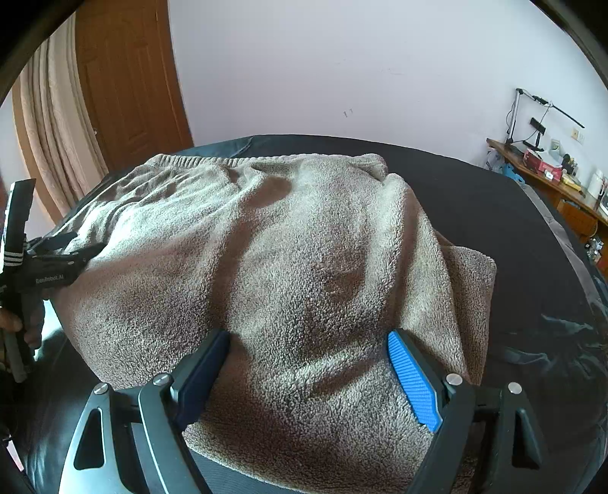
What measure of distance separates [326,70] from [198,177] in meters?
1.313

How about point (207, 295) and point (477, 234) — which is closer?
point (207, 295)

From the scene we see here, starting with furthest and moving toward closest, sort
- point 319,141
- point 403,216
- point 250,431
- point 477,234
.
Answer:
point 319,141 → point 477,234 → point 403,216 → point 250,431

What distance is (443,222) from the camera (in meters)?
0.224

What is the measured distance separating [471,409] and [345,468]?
0.054 metres

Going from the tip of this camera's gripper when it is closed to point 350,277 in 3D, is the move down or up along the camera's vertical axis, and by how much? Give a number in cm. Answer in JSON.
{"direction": "up", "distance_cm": 3.2}

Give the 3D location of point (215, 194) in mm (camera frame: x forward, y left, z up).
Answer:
(209, 89, 71)

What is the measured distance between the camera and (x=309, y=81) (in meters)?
1.097

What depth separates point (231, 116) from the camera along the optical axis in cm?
134.7

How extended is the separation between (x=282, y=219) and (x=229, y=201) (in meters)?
0.049

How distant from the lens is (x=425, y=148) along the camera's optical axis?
1235 millimetres

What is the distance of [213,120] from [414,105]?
1.366 metres

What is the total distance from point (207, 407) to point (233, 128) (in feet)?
5.806

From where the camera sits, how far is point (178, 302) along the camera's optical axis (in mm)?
109

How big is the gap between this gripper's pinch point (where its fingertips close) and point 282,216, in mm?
80

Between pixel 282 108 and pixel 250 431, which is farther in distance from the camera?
pixel 282 108

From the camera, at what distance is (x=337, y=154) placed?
0.350 metres

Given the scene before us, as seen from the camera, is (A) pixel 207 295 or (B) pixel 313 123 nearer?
(A) pixel 207 295

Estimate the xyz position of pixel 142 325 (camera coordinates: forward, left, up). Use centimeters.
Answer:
(9.9, 8.6, -3.0)

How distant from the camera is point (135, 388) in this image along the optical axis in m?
0.062

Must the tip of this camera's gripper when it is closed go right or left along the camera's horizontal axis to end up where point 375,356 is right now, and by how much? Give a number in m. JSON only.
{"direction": "right", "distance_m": 0.029}

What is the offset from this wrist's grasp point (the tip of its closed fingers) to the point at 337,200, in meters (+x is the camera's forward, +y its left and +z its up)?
(0.041, -0.021, 0.086)

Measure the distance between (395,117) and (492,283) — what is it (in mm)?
1432

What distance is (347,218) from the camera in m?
0.154

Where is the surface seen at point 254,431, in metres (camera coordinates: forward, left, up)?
(0.075, 0.021, -0.064)

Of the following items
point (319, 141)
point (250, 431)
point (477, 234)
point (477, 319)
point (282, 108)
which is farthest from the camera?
point (282, 108)

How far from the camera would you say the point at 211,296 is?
113 millimetres
